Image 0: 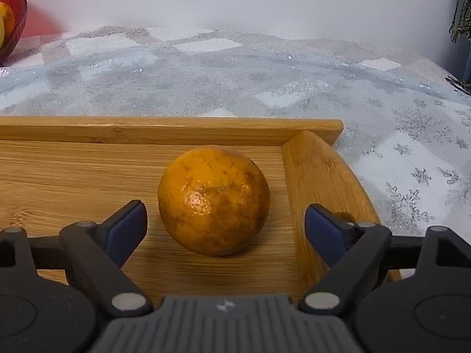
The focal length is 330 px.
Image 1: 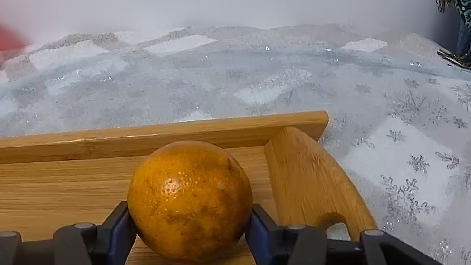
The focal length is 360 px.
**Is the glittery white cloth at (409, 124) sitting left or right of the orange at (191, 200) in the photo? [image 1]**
Right.

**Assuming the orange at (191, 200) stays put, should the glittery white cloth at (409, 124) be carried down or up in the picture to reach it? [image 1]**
Down.

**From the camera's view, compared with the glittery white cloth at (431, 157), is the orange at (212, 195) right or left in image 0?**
Left.

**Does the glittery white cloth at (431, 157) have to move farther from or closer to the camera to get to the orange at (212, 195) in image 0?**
Closer.

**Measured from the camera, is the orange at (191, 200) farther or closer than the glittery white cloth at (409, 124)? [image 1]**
Closer.

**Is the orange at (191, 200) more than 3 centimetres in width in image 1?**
Yes.

